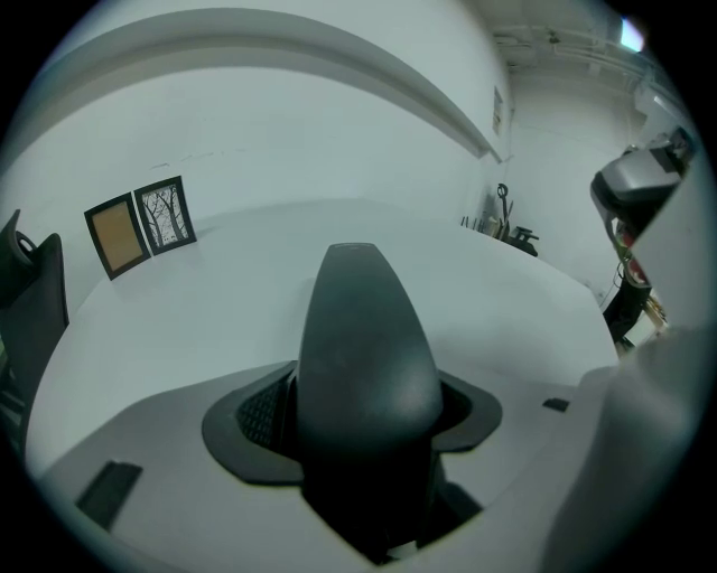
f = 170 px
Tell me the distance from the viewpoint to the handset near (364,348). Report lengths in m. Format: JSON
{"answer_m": 0.083}
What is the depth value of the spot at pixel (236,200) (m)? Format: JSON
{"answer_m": 0.516}
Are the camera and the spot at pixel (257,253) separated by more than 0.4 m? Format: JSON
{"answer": false}
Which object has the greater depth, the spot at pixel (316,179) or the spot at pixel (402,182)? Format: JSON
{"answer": "spot at pixel (402,182)"}
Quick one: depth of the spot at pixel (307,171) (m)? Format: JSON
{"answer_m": 0.621}
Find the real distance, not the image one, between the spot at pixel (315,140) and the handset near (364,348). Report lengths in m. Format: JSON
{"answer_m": 0.808}
